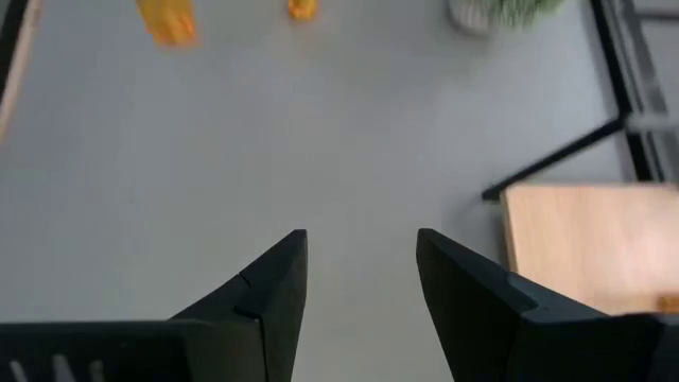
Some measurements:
I need to know: is the point at (37, 33) over 30 inches from the camera? (yes/no) -> No.
Is the gap between the camera and the point at (603, 24) smaller than 40 inches? (yes/no) -> Yes.
From this vantage point, how far off is the point at (120, 259)? Report lengths in inches. -> 13.1 inches.
In this picture, how far from the camera is the point at (671, 154)? Report lengths in inches. -> 16.1 inches.
